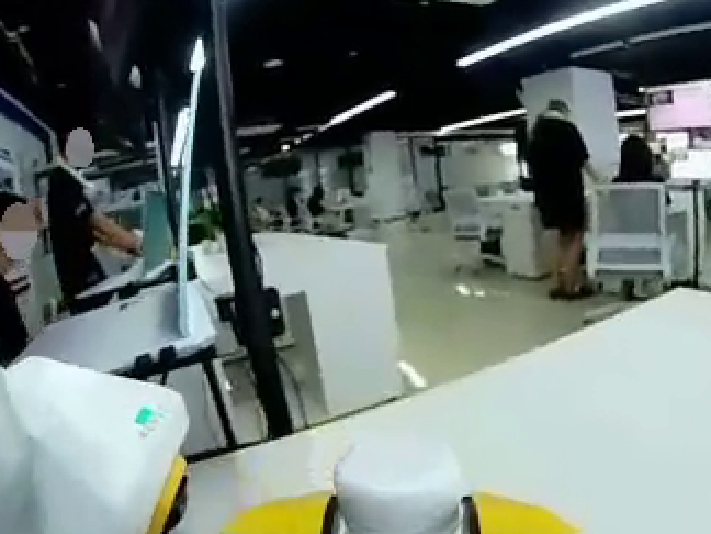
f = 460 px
Q1. Give me the depth of the surface at 494,47.
1) 8.6 meters
2) 6.1 meters
3) 4.3 meters
A1. 3)

Q2. What depth would a depth sensor at the camera report for the surface at 503,339?
1) 2.7 meters
2) 1.7 meters
A2. 1)

Q3. Give me the range from the camera to the surface at 676,194.
1) 1.9 meters
2) 3.8 meters
3) 2.7 meters
A3. 3)

